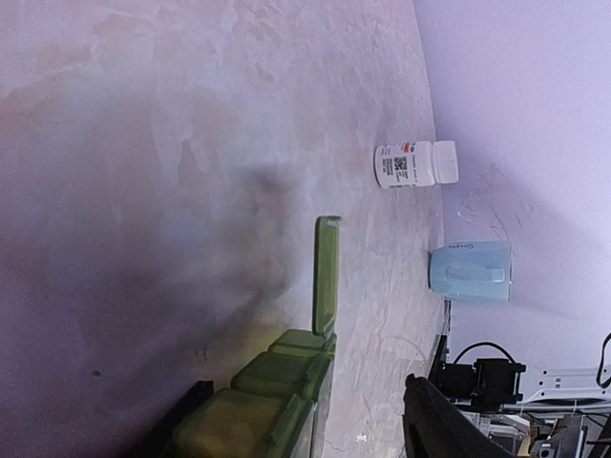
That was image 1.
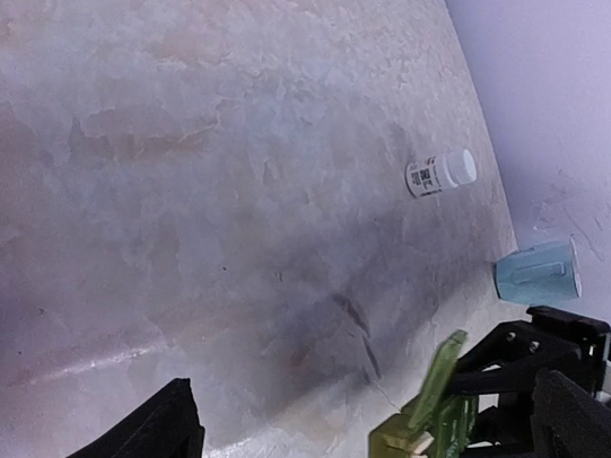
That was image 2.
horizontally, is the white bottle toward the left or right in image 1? right
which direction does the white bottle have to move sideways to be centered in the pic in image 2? left
